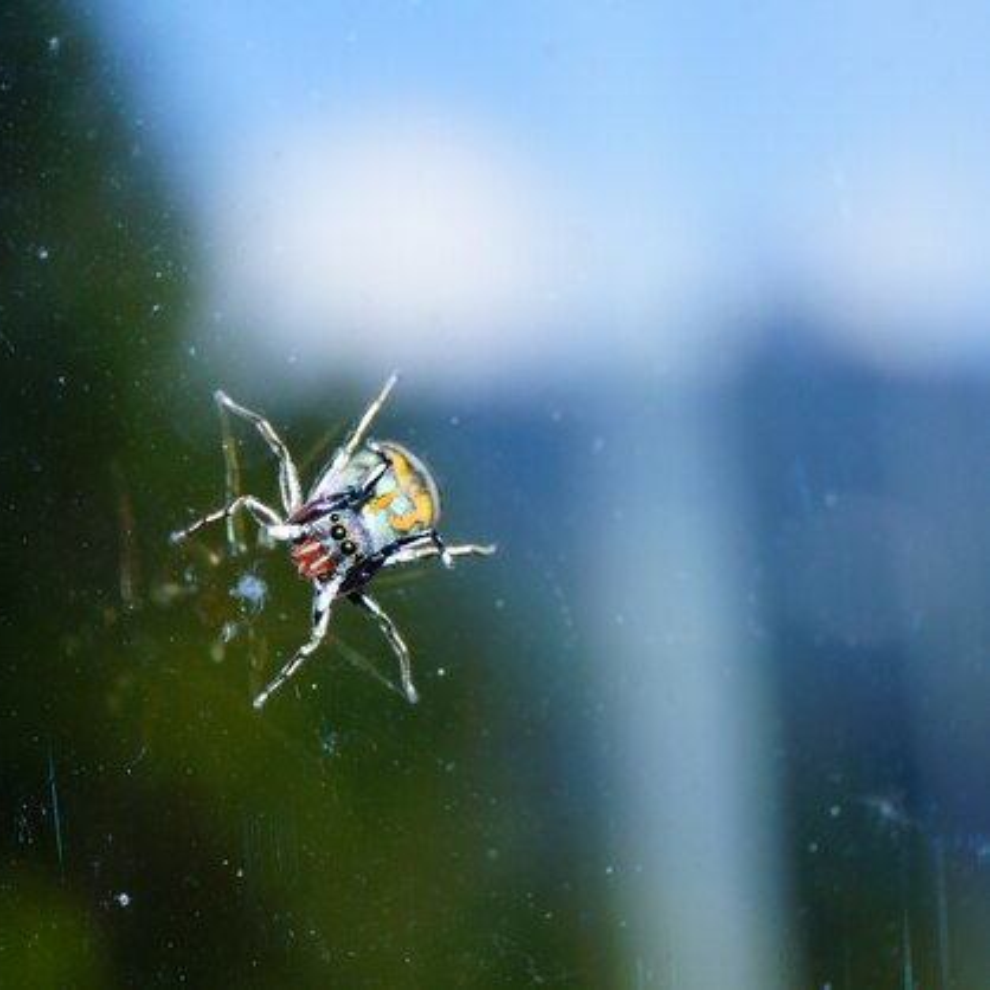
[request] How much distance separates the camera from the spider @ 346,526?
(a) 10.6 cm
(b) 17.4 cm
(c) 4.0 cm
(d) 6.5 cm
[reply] d
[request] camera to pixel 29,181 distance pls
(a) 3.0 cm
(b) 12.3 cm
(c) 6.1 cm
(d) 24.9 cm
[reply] c
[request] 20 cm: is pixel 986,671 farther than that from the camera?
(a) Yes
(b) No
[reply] b
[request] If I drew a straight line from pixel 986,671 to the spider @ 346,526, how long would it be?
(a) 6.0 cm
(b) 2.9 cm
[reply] b
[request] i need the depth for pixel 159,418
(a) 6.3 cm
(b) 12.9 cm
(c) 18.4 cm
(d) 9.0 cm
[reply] a
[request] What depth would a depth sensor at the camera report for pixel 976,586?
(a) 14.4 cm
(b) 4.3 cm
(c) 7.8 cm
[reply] c
